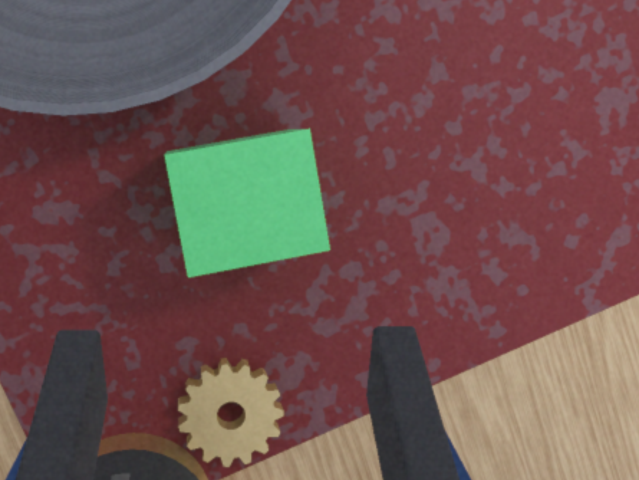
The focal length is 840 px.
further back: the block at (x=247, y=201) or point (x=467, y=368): Point (x=467, y=368)
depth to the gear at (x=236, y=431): 27.6 centimeters
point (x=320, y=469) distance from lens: 29.2 centimeters
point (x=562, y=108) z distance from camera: 28.9 centimeters
